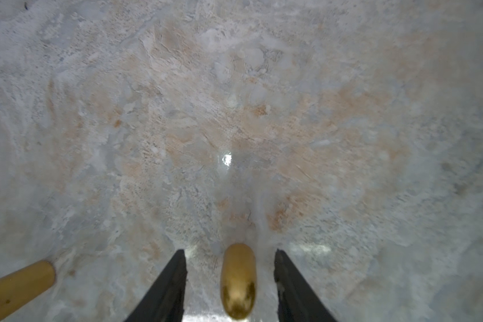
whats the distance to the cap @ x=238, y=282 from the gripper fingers 1 centimeter.
